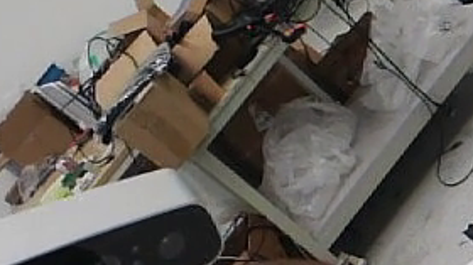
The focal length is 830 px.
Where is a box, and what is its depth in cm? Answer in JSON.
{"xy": [32, 134], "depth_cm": 321.4}
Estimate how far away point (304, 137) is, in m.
2.676
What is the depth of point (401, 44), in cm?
263.0
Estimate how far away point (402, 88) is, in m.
2.560
